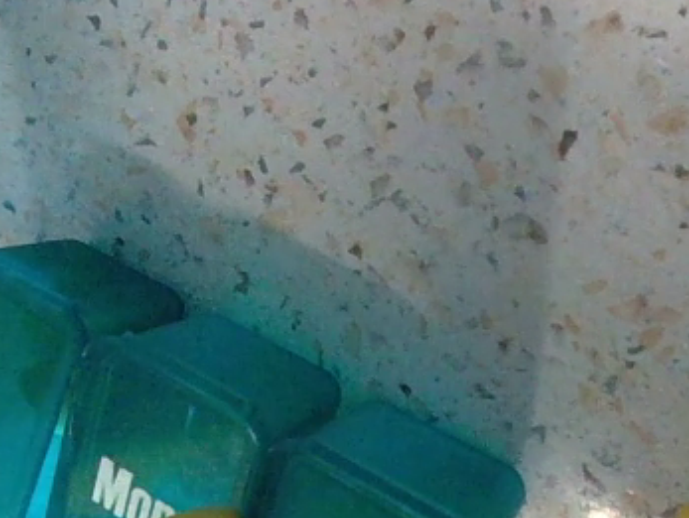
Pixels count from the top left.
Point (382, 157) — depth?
10.5 cm
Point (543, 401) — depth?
9.9 cm
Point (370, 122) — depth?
10.5 cm
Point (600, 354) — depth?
9.4 cm
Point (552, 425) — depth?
9.8 cm
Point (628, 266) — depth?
9.1 cm
